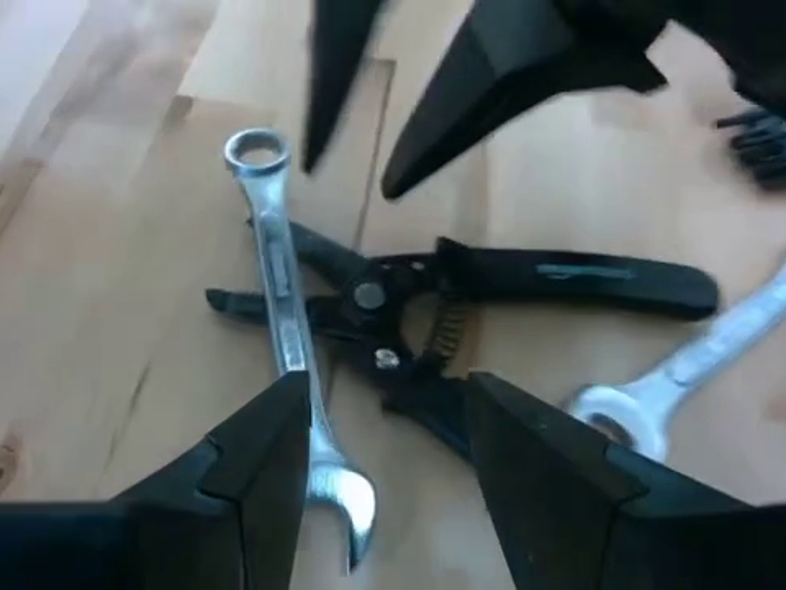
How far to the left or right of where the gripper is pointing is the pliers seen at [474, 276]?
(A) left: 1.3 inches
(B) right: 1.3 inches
(B)

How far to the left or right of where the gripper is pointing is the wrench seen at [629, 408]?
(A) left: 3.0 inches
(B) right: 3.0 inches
(B)

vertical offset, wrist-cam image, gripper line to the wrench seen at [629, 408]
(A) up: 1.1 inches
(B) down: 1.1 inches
(B)

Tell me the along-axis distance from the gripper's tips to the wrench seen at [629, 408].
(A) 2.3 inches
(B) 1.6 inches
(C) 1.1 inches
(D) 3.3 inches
(B)

